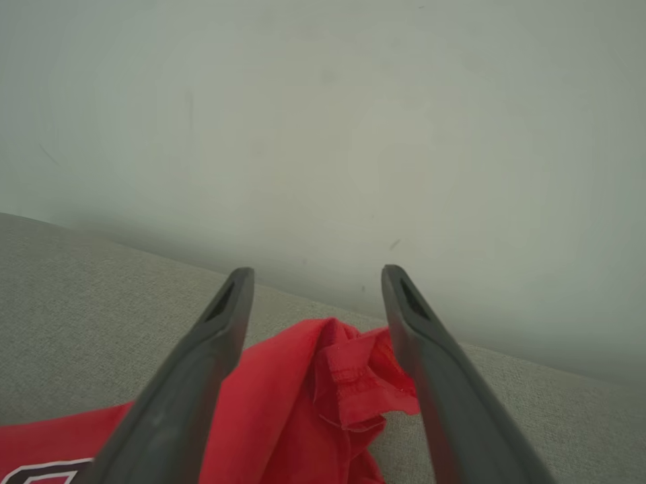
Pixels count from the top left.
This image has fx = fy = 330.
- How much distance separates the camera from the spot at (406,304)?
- Maybe 8.9cm.
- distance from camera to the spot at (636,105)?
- 24.0cm from the camera.
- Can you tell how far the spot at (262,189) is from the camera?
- It's 35.8cm away.
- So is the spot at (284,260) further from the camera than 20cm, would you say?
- Yes.
